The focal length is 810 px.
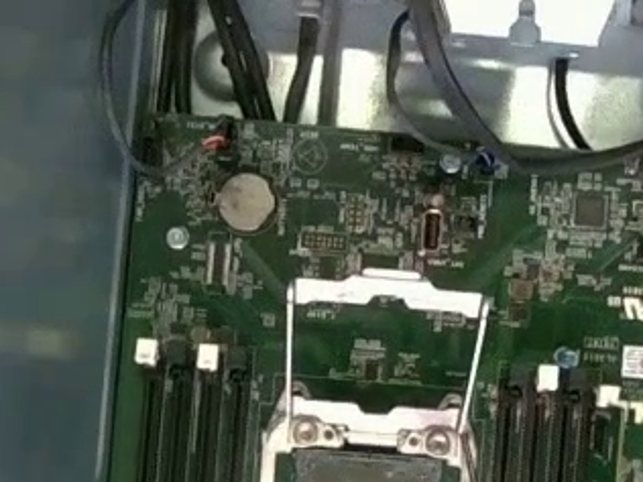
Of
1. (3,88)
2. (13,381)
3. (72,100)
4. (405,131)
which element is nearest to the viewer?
(3,88)

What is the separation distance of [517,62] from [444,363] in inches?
4.64

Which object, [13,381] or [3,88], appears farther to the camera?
[13,381]

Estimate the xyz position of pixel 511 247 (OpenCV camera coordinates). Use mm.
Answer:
(68, 2, 287)

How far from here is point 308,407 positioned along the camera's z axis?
277mm

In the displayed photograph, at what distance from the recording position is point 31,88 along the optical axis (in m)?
0.195

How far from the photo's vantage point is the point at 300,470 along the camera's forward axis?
27.8 centimetres

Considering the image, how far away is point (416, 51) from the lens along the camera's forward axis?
1.010 feet

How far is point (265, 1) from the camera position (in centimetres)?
31.6

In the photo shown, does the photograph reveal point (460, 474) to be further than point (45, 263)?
Yes

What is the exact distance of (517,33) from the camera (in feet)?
0.693

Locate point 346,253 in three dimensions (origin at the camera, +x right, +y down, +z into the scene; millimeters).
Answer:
(9, 5, 289)

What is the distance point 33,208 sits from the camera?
20.4cm

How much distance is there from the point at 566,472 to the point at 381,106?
150 millimetres

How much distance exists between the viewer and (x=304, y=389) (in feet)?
0.933

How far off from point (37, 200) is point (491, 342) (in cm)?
15.9

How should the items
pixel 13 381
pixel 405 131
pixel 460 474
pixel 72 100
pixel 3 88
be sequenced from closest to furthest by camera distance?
pixel 3 88, pixel 13 381, pixel 72 100, pixel 460 474, pixel 405 131

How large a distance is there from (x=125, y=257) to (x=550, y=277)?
0.495 ft

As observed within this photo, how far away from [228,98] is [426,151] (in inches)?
3.07

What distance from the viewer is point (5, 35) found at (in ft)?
0.573

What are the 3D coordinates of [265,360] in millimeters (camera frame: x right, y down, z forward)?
(-19, 43, 286)

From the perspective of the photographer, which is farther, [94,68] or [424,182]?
[424,182]

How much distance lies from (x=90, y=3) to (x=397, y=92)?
0.384ft
